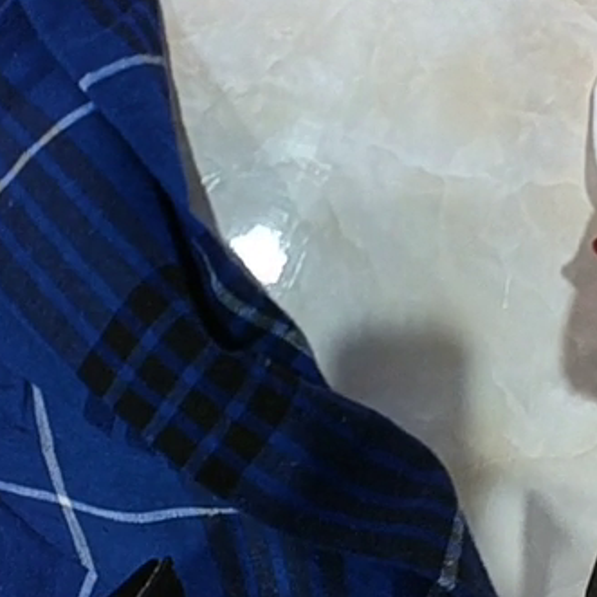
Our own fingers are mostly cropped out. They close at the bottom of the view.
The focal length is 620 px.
The navy garment at (98, 404) - right of the hand or not?
A. Yes
B. No
-> B. No
For pointing straight at the navy garment at (98, 404), is the needed shift up or down in the camera frame?
A. up
B. down
-> A. up
Distance of the navy garment at (98, 404) from the lens?
A. 11.6 cm
B. 20.8 cm
-> A. 11.6 cm
